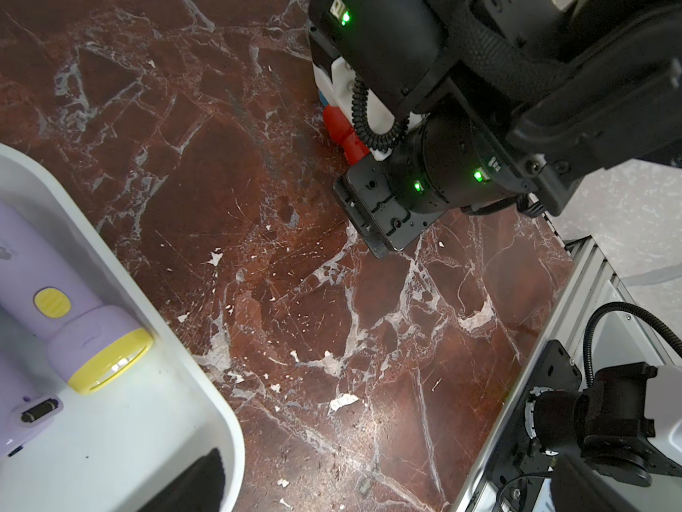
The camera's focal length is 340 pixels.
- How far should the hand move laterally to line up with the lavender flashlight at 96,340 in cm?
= 16.7 left
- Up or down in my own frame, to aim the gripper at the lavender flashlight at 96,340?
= down
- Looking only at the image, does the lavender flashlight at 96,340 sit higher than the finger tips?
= yes
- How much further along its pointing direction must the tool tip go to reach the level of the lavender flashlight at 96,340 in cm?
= 9.8
